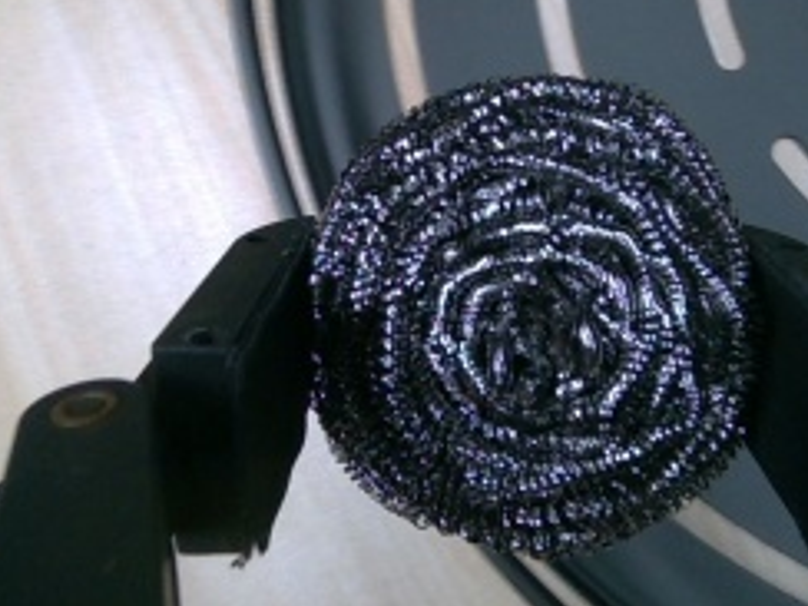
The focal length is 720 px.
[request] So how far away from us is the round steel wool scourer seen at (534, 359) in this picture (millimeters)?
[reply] 67 mm.
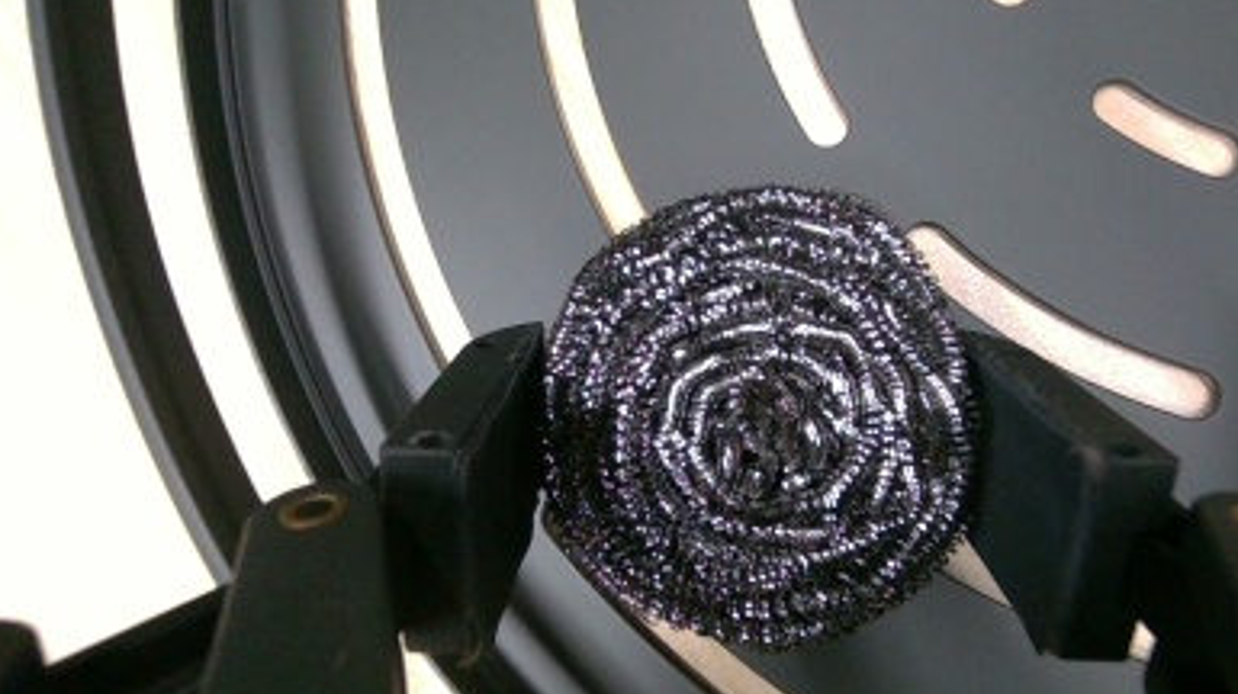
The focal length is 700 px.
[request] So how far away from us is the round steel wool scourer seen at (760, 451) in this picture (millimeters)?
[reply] 68 mm.
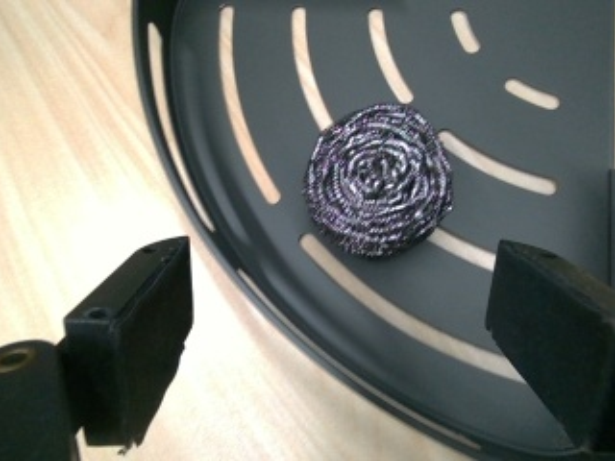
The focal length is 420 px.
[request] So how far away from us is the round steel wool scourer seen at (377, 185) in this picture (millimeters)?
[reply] 152 mm.
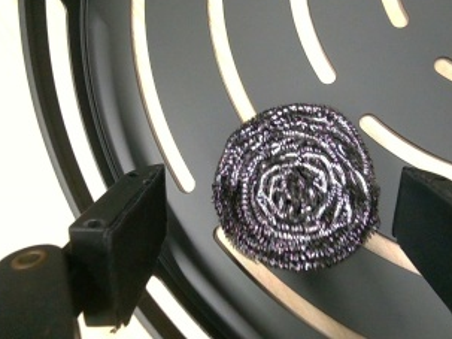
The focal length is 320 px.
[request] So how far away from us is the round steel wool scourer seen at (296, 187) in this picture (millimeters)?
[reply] 104 mm.
